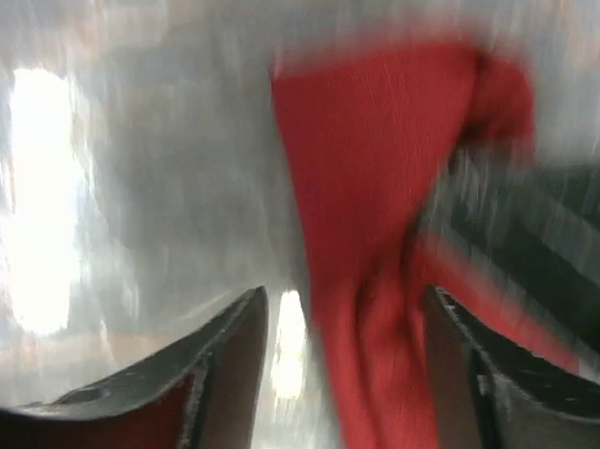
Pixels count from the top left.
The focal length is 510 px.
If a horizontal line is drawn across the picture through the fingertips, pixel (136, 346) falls below it.
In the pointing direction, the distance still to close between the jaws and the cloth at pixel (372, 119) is 1.7 in.
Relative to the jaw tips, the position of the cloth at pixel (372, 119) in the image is higher.
